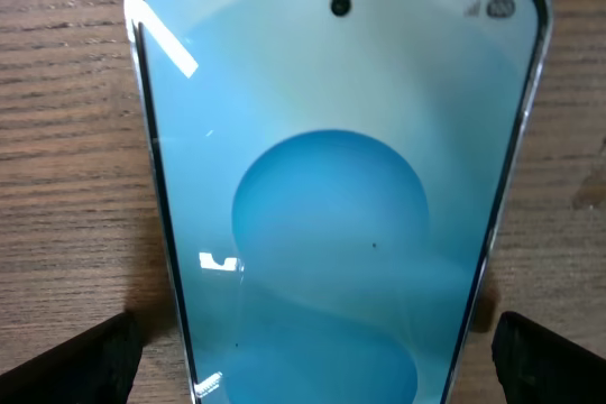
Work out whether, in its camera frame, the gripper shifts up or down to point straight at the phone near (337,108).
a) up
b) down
a
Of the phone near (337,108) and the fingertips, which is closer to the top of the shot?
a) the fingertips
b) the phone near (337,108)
b
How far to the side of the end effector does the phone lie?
0.004 m right
